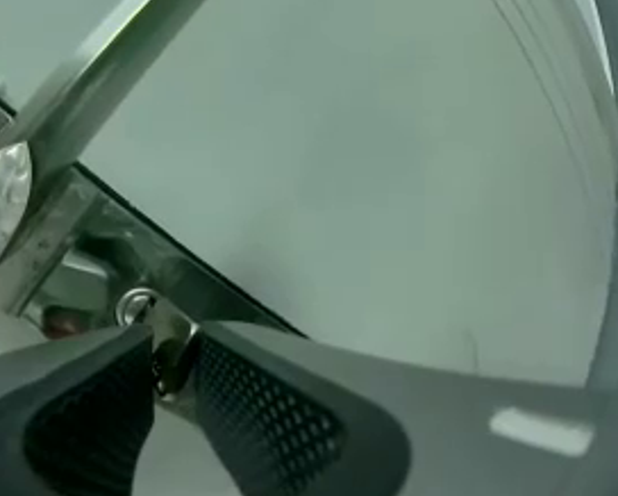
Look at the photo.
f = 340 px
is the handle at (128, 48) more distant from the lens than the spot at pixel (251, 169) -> no
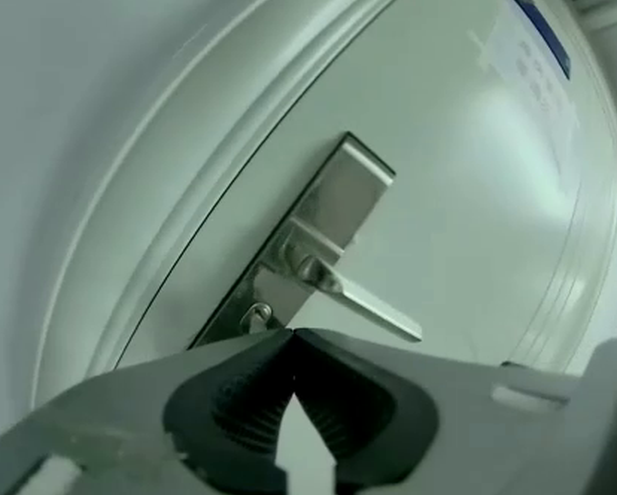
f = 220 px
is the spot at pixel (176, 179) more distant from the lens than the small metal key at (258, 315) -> no
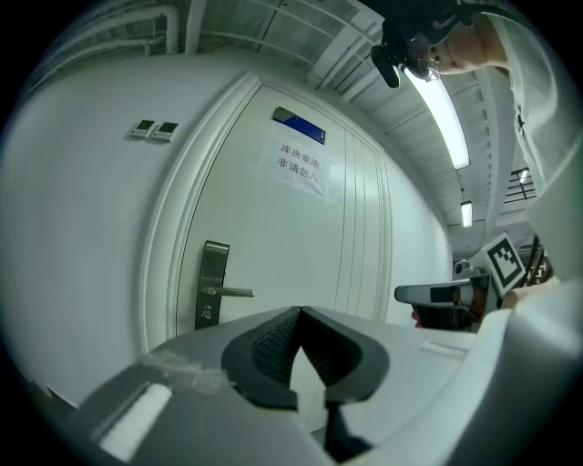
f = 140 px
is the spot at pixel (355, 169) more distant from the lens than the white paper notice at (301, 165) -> yes
